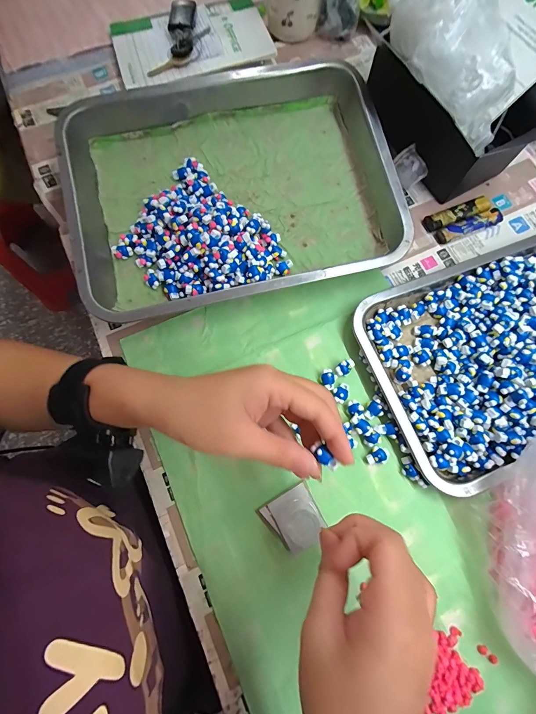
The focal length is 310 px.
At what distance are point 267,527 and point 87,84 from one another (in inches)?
23.85

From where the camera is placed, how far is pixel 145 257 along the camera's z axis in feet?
1.148

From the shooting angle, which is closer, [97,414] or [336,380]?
[97,414]

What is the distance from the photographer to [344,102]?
1.250ft

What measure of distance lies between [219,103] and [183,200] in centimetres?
13.5

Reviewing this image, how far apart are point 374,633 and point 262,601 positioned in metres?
0.157

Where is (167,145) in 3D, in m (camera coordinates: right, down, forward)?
(-0.126, -0.266, 0.389)

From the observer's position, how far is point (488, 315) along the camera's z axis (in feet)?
1.071

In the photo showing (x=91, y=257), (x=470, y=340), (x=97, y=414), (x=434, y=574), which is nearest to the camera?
(x=97, y=414)

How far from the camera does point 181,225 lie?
0.331 metres

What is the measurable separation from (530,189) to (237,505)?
20.17 inches

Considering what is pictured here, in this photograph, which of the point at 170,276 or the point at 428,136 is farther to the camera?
the point at 428,136

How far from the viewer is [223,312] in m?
0.346

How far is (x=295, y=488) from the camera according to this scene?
0.956ft

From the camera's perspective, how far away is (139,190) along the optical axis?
1.236 ft

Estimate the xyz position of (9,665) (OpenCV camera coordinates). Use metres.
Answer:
(-0.116, 0.138, 0.138)

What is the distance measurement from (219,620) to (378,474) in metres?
0.193

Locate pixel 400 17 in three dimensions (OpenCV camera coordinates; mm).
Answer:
(132, -339, 308)

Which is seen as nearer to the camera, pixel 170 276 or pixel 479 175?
pixel 170 276

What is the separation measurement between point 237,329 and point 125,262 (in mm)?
156

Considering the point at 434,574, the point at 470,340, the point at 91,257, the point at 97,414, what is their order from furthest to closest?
the point at 91,257, the point at 470,340, the point at 434,574, the point at 97,414

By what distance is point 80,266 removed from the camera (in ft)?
1.019

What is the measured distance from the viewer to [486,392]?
304mm
